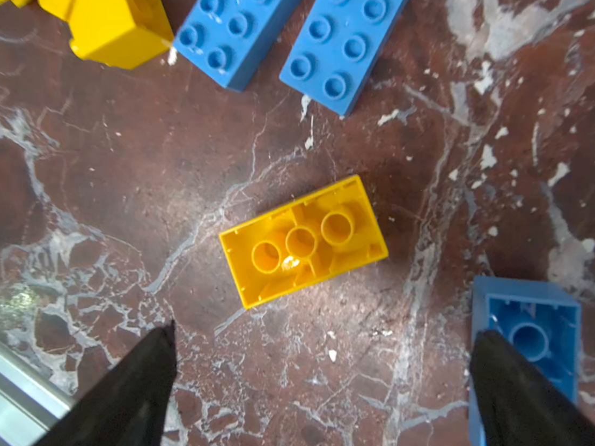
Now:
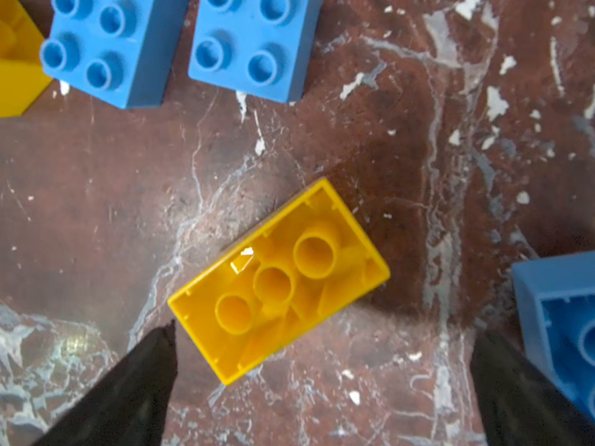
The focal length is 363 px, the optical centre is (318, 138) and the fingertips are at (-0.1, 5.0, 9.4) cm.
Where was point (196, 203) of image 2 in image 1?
[249, 171]
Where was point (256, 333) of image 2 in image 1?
[277, 276]
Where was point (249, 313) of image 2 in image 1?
[277, 259]
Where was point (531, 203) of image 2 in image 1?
[498, 236]
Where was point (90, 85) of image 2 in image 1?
[208, 65]
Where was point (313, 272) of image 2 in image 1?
[332, 240]
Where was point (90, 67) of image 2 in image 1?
[211, 52]
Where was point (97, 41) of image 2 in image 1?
[220, 36]
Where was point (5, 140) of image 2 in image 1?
[111, 85]
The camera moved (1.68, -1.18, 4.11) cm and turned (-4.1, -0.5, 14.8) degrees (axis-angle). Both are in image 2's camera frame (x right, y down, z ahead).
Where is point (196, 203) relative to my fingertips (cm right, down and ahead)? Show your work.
In image 1: (249, 171)
Lens distortion: small
Corrected for the turn = (249, 171) rotated by (4.1, 0.5, -14.8) degrees = (260, 161)
Shift in x = 260 − 196 = 64 px
Pixels from centre = 260 − 318 = -58 px
Depth = (focal length × move right − pixels from centre × move ahead) / shift = (363 × 1.68 − (-58) × 4.11) / 64 = (609.84 − (-238.38)) / 64 = 848.22 / 64 = 13.3 cm
Right of the camera ≈ -4.5 cm
Down from the camera ≈ 2.2 cm
Offset = (right, down, depth) − fingertips = (-4.5, 2.2, 13.3) − (-0.1, 5.0, 9.4) = (-4.4, -2.8, 3.9) cm
Would closing now pinch that exact spot? no
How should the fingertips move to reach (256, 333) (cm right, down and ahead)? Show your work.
In image 1: (277, 276)
Lens distortion: small
Corrected for the turn = (277, 276) rotated by (4.1, 0.5, -14.8) degrees = (314, 252)
Shift in y = 252 − 333 = -81 px
Pixels from centre = 252 − 138 = 114 px
Depth = (focal length × move down − pixels from centre × move ahead) / shift = (363 × (-1.18) − 114 × 4.11) / (-81) = (-428.34 − 468.54) / (-81) = -896.88 / (-81) = 11.1 cm
Right of the camera ≈ -1.9 cm
Down from the camera ≈ 5.6 cm
Offset = (right, down, depth) − fingertips = (-1.9, 5.6, 11.1) − (-0.1, 5.0, 9.4) = (-1.8, 0.6, 1.7) cm
Would closing now pinch that exact spot? maybe
